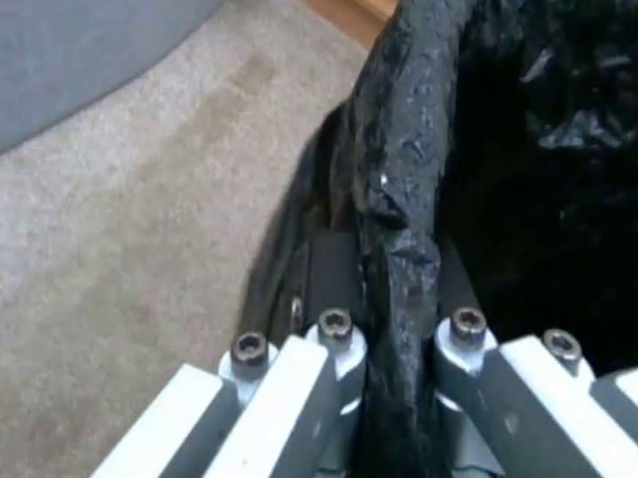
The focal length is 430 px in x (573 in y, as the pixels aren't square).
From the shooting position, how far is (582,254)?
22.9 centimetres

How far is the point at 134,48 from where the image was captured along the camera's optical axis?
51.7 centimetres

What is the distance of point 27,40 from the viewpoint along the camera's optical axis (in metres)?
0.378

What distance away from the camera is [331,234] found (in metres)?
0.121

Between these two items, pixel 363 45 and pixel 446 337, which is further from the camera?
pixel 363 45

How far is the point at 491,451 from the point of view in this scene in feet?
0.294

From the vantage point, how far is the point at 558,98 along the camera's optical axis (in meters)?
0.191

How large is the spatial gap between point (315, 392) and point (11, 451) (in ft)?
1.087

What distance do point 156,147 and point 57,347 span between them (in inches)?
8.31

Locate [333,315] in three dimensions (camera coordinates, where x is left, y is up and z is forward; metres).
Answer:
(-0.004, -0.013, 0.099)

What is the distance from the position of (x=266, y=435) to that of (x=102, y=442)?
1.059ft

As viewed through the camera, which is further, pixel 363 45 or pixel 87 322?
pixel 363 45

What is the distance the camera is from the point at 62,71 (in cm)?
43.3

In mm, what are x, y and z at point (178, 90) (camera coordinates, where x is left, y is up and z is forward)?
(186, 148, 572)

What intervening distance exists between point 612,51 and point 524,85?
36 millimetres

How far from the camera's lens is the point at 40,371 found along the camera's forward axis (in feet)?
1.136

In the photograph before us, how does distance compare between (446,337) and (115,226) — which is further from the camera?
(115,226)
